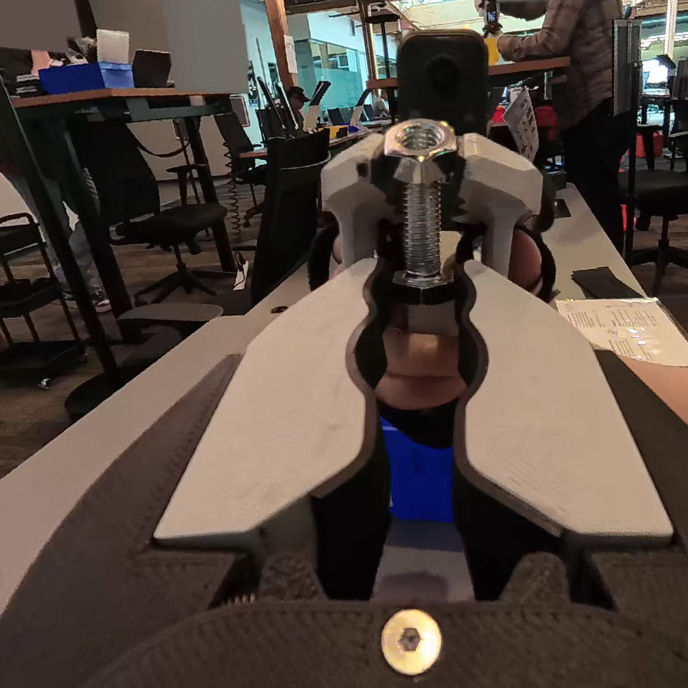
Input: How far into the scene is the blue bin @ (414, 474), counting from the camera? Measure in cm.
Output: 39.3
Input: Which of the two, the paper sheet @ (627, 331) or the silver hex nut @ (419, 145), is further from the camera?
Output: paper sheet
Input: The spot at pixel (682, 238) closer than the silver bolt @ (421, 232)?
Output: No.
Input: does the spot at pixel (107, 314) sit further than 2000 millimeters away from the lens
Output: Yes.
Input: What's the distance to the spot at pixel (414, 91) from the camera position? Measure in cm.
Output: 22.8
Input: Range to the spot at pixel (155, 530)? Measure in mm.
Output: 72
